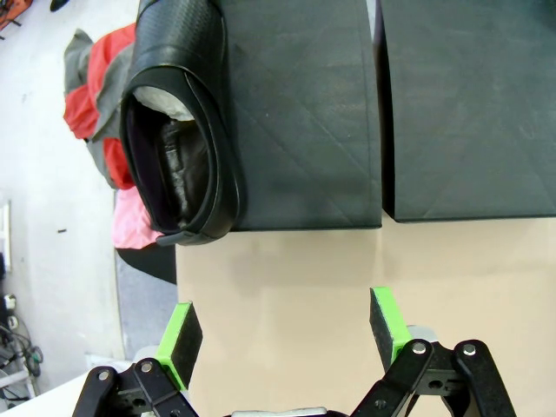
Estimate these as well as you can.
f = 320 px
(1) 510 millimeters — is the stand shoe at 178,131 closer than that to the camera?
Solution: Yes
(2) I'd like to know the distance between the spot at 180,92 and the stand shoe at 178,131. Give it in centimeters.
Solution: Around 7 centimeters, point to point.
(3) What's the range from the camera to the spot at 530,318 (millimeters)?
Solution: 286 millimeters or so.
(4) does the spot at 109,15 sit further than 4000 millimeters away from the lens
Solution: No
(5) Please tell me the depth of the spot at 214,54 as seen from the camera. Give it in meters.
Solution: The spot at 214,54 sits about 0.22 meters away.
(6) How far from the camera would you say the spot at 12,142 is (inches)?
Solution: 66 inches.
